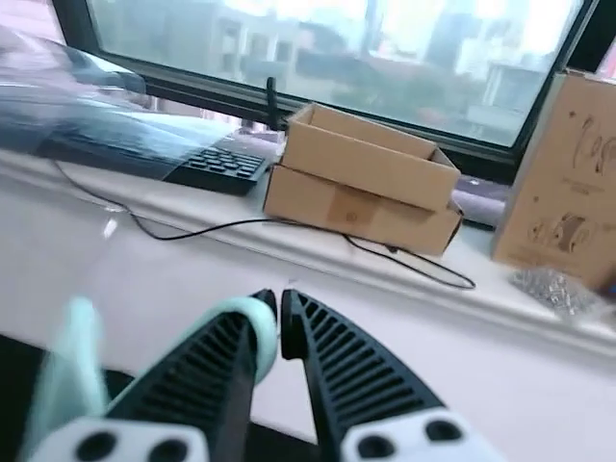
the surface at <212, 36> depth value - 77.3 centimeters.
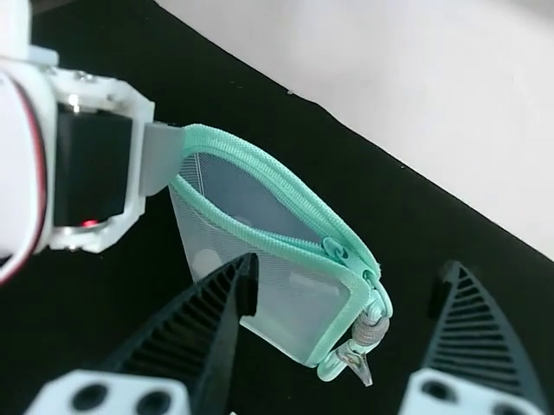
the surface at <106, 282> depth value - 36.9 centimeters.
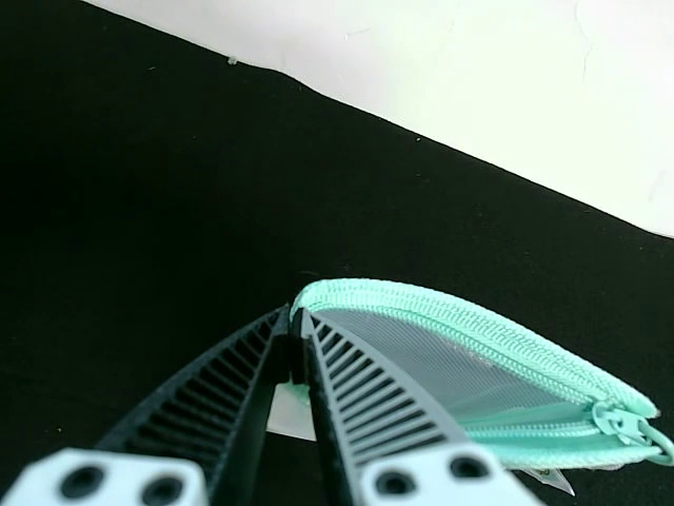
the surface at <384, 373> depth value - 10.4 centimeters.
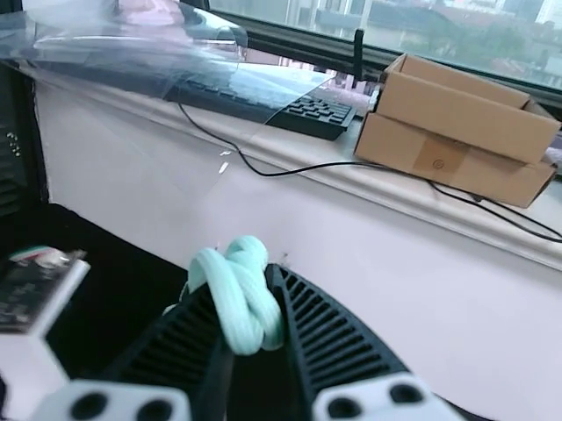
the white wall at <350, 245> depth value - 48.3 centimeters.
